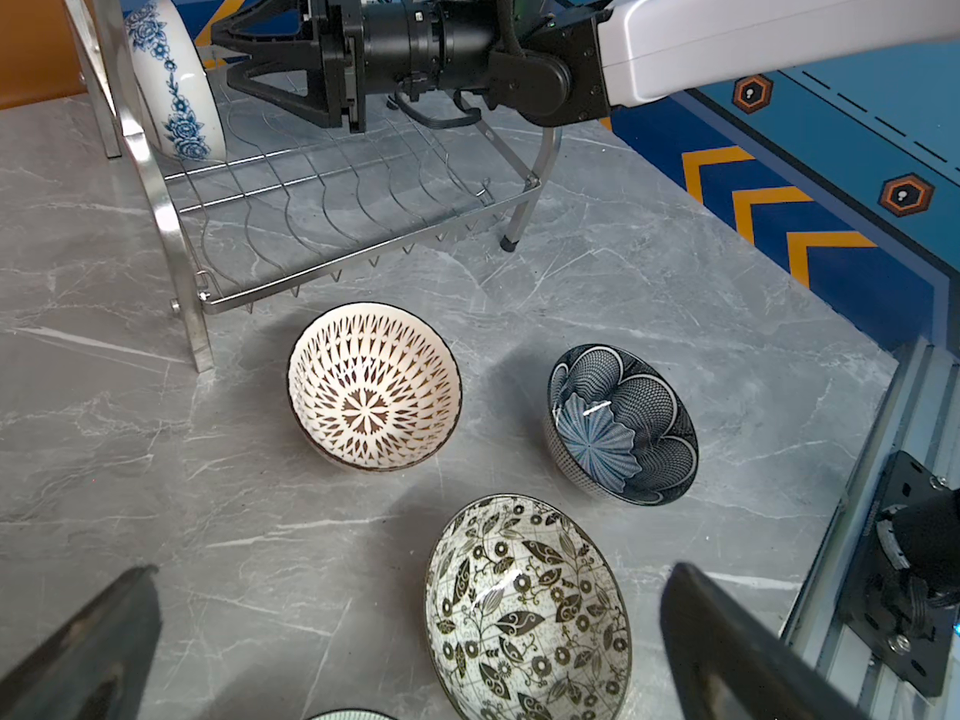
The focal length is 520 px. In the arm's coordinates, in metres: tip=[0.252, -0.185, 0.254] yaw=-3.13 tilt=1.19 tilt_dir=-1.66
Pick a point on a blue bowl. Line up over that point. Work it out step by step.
Blue bowl: at (171, 78)
Spot straight below the gripper: (303, 710)
Error right in the image ≈ -0.146 m
Error up in the image ≈ 0.322 m
Image right, in the arm's axes = (cos(yaw), sin(yaw)) = (cos(-3.13), sin(-3.13)) = (-1.000, -0.012)
Image up, in the arm's axes = (-sin(yaw), cos(yaw)) = (0.012, -1.000)
Move = error right × image right + error up × image up = -0.146 × (-1.000, -0.012) + 0.322 × (0.012, -1.000) = (0.150, -0.320) m
New position = tip + move = (0.252, -0.185) + (0.150, -0.320) = (0.402, -0.505) m
Length of the move = √(0.150² + (-0.320)²) = 0.353 m
Lined up to begin with (within 0.02 m)? 0.353 ≥ 0.02, so no
